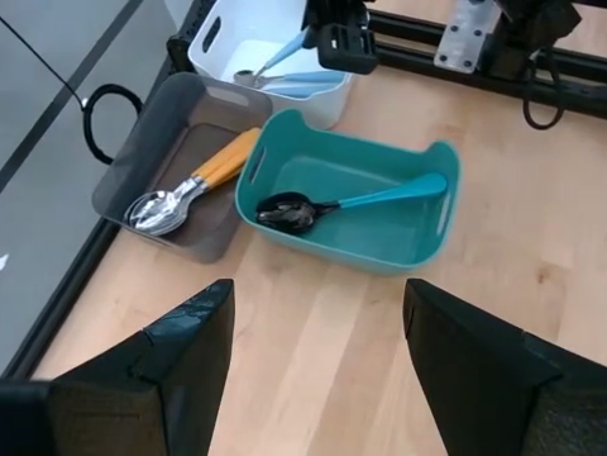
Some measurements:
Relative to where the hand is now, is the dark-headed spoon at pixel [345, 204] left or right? Right.
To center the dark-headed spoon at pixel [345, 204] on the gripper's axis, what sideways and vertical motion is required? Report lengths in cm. 6.2 cm right, 7.0 cm down.
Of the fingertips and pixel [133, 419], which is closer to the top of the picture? The fingertips.
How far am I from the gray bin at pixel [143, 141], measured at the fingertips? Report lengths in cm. 42.6 cm.
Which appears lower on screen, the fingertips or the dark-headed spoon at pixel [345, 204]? The fingertips.
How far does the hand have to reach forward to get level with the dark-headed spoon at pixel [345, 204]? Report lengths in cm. 33.6 cm.
